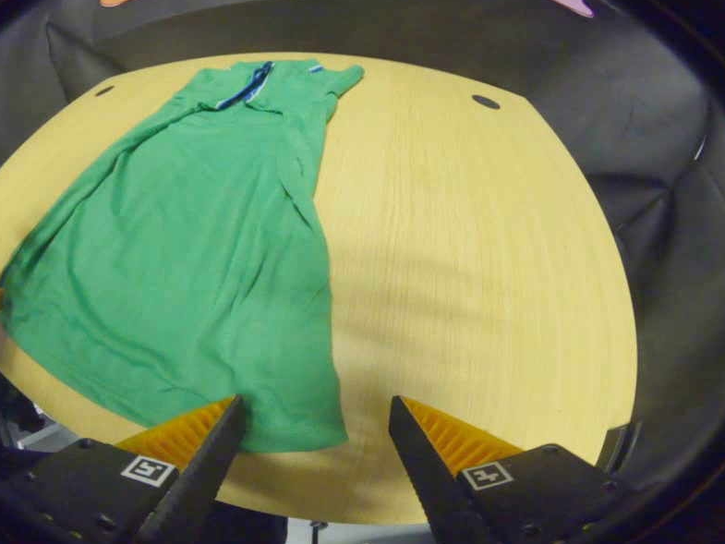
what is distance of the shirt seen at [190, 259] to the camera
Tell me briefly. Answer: About 0.189 m.
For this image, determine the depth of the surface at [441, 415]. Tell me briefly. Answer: Depth: 0.121 m.
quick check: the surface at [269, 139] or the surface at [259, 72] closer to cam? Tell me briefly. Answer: Pretty sure it's the surface at [269, 139].
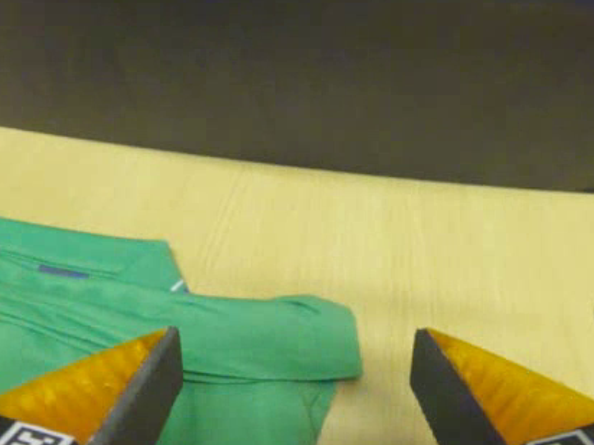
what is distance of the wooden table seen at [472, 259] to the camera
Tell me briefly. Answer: About 0.296 m.
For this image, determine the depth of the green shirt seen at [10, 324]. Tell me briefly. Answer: Depth: 0.221 m.
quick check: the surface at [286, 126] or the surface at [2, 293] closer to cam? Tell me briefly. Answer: Pretty sure it's the surface at [2, 293].
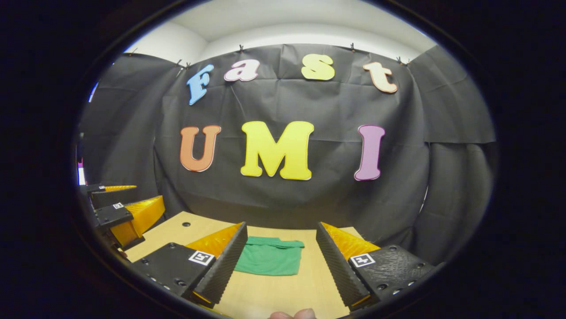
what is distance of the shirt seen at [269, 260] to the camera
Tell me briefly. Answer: About 0.440 m.
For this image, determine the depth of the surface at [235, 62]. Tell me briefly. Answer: Depth: 0.720 m.
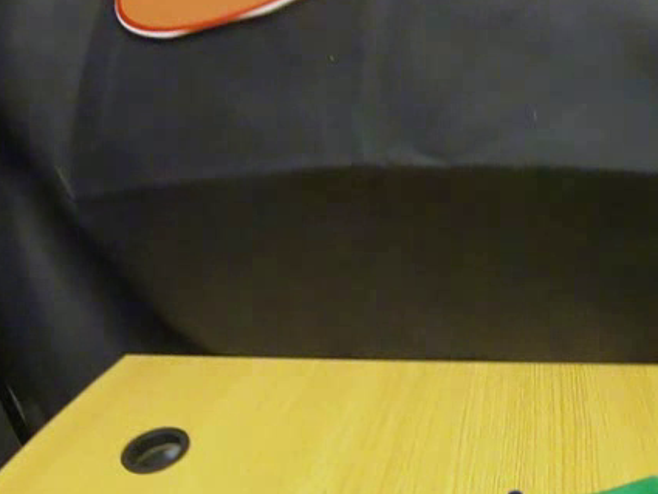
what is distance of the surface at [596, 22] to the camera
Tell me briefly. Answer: About 0.244 m.
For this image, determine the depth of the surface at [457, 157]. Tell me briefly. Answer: Depth: 0.310 m.
